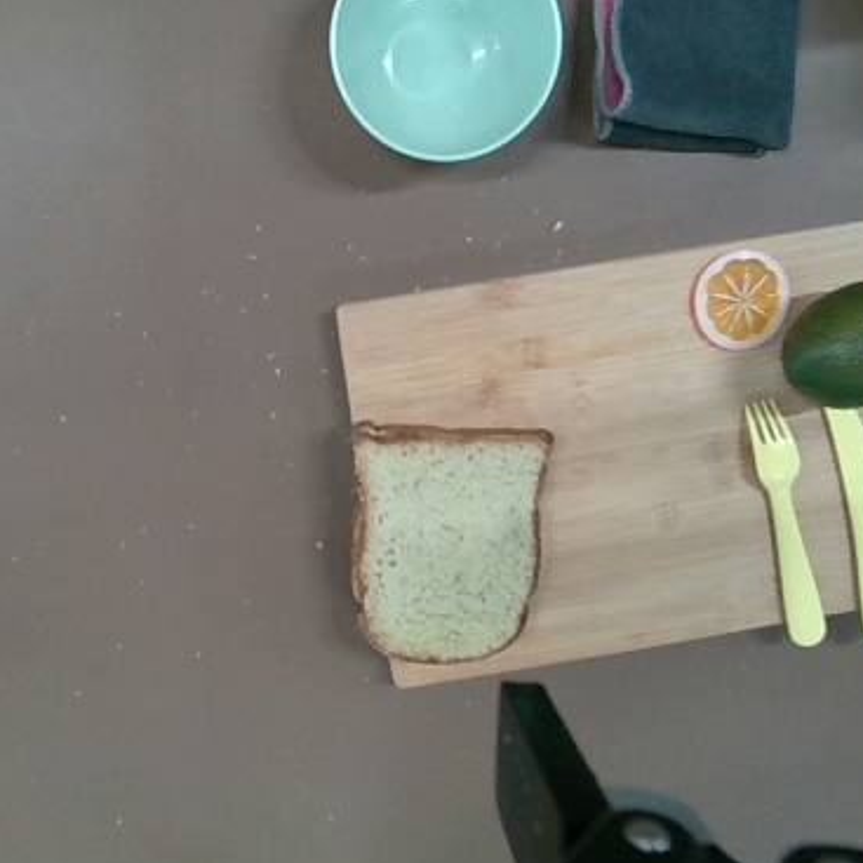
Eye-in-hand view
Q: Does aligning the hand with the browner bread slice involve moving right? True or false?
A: True
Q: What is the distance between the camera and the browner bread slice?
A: 0.522 meters
